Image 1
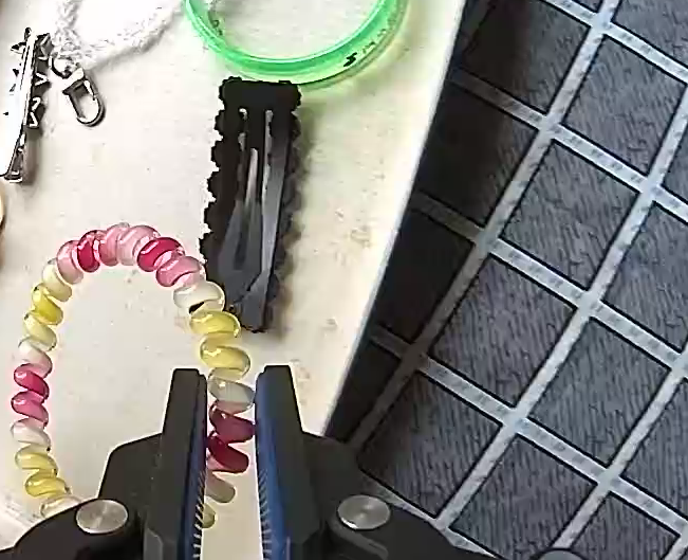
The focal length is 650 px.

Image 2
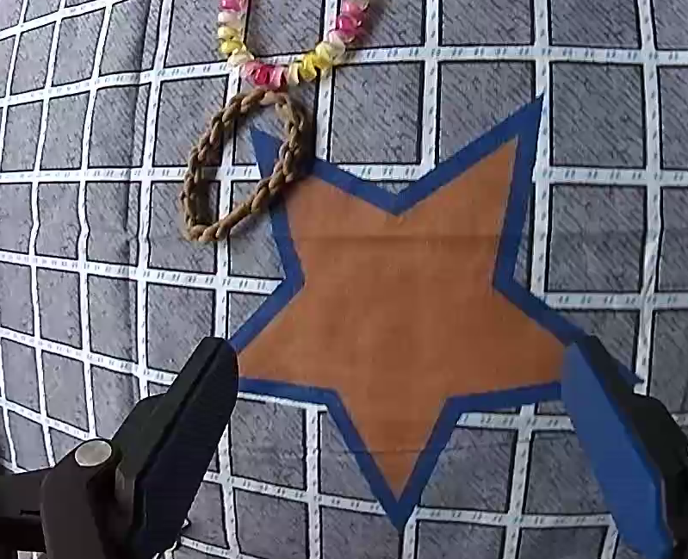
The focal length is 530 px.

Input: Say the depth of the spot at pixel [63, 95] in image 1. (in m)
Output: 0.23
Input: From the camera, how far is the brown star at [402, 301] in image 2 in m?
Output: 0.19
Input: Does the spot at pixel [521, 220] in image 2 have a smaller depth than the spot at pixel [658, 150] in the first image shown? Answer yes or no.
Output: Yes
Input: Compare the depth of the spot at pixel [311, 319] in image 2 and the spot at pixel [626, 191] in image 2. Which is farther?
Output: spot at pixel [311, 319] in image 2
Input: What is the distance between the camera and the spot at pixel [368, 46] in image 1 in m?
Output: 0.20
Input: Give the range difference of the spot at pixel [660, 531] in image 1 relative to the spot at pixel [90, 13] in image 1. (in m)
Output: -0.03
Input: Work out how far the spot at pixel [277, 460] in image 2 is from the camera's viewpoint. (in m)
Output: 0.21
